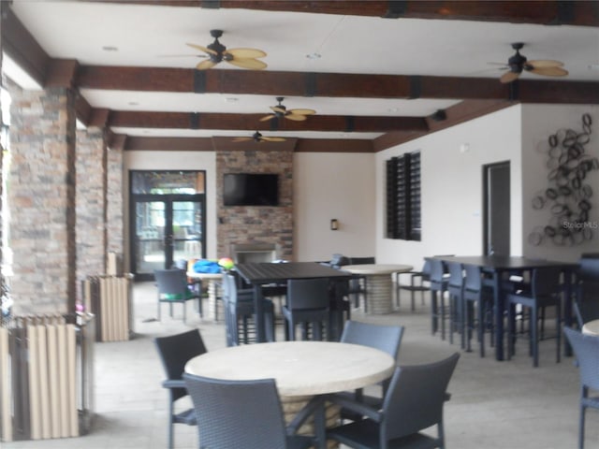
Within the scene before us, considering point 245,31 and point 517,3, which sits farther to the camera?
point 245,31

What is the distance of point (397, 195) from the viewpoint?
12766 mm

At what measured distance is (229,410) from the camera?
2367 millimetres

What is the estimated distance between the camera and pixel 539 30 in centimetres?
571

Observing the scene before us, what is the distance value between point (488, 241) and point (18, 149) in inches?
252

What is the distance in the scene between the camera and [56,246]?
604 centimetres

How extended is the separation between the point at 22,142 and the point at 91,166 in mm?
3134

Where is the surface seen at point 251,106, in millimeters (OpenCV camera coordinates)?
(-759, -1864, 9500)

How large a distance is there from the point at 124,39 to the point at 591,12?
13.7 feet

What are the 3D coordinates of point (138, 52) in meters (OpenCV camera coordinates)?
(-1.70, -1.82, 6.39)

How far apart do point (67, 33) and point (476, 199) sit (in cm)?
619

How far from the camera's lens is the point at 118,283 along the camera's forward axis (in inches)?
288

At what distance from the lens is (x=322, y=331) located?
6.14 m

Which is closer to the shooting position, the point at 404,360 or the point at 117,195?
the point at 404,360

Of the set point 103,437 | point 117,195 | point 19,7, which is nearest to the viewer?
point 103,437

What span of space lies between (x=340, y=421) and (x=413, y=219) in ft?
29.5

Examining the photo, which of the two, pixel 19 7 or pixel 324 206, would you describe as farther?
pixel 324 206

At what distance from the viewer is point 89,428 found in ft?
13.5

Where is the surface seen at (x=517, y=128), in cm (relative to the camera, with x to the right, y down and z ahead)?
(288, -127, 798)

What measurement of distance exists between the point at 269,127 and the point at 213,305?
3.52 m

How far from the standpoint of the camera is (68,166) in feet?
20.1

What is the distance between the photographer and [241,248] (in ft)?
42.4

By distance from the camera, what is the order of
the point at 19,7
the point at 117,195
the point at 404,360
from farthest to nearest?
1. the point at 117,195
2. the point at 404,360
3. the point at 19,7
